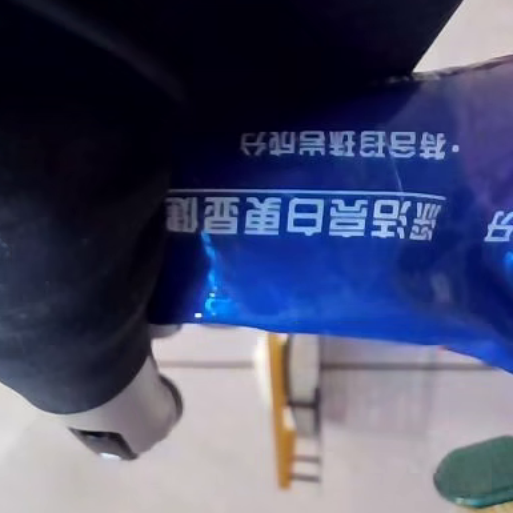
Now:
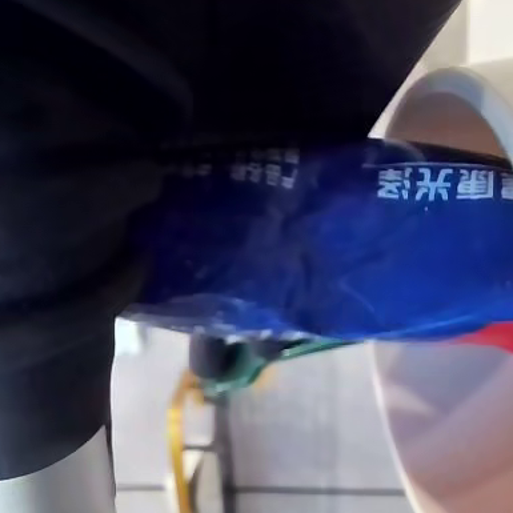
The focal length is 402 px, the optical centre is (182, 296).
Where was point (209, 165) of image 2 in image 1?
moved
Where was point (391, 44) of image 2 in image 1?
on the gripper
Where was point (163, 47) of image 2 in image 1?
on the gripper
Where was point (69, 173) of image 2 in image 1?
on the gripper
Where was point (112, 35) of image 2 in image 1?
on the gripper
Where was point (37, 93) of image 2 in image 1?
on the gripper
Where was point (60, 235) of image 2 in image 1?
on the gripper
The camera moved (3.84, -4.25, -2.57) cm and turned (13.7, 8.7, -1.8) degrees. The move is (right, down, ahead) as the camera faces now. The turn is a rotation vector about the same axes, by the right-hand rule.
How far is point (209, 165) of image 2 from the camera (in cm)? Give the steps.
Match in image 1: it moved, so can't triangulate
Estimated depth ≈ 8.2 cm
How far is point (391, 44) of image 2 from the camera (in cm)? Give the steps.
Match in image 1: it moves with the camera, so can't triangulate
Estimated depth ≈ 6.8 cm
